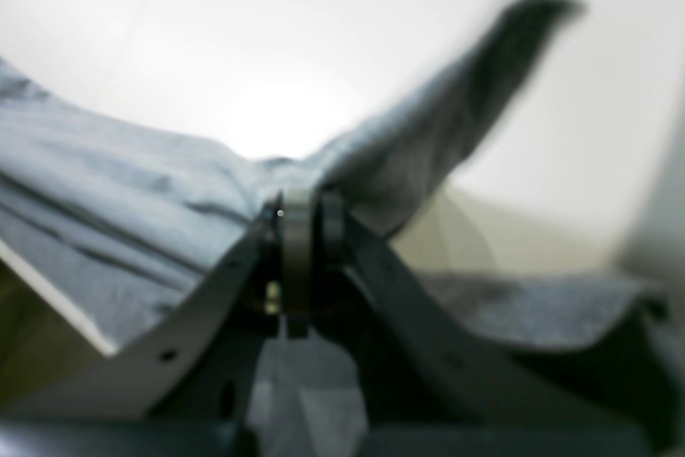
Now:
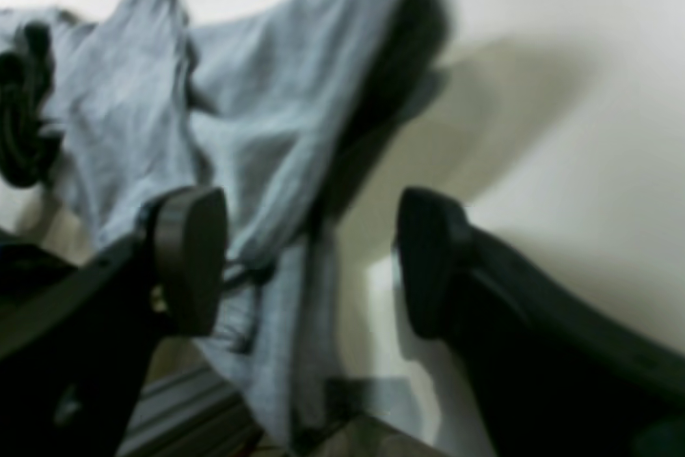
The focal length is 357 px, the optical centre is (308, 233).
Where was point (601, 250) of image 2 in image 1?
out of view
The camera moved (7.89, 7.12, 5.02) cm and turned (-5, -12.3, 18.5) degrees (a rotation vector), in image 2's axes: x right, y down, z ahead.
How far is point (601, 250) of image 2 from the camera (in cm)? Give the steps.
Same point in image 1: out of view, so can't triangulate
Depth ≈ 11.6 cm
